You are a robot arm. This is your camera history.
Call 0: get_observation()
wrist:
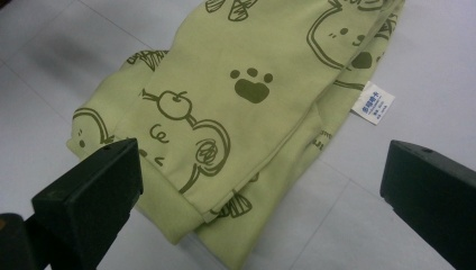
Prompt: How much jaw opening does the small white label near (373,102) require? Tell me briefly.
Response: 1.9 cm or so.

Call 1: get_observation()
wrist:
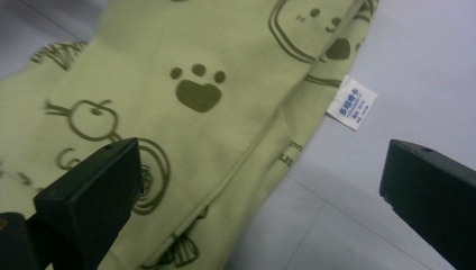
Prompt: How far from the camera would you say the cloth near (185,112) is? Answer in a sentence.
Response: The depth is 11.8 cm.

